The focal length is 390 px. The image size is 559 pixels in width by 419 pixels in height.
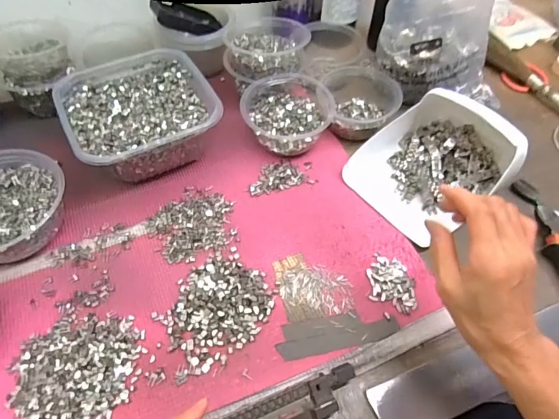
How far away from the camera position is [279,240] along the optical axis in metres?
0.46

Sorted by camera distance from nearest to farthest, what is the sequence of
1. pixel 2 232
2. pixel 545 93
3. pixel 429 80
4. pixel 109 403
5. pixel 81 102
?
pixel 109 403 < pixel 2 232 < pixel 81 102 < pixel 429 80 < pixel 545 93

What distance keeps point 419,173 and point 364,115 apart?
132 mm

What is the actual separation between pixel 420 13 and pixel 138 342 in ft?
1.90

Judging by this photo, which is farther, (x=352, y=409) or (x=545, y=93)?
(x=545, y=93)

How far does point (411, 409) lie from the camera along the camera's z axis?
14.18 inches

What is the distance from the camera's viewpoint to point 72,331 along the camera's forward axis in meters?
0.38

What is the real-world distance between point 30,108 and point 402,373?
57.2 cm

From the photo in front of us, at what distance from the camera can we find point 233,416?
337 mm

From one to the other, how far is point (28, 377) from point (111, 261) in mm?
129

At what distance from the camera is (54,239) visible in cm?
44.1

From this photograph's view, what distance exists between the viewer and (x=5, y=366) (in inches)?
14.48

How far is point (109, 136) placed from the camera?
46.8 centimetres

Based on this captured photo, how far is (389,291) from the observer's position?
413mm

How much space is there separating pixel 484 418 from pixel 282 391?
29.8 centimetres

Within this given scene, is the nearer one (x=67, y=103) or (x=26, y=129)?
(x=67, y=103)

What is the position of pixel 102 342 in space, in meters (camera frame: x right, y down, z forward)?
(-0.168, 0.127, 0.375)

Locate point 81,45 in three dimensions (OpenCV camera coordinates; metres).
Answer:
(-0.278, -0.230, 0.552)

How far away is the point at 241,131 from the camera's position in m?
0.54

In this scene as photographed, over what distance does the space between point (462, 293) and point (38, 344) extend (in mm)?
379

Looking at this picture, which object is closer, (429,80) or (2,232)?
(2,232)

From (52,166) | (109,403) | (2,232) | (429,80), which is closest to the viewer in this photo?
(109,403)

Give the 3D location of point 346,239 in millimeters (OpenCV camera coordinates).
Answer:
(77, 35, 455)
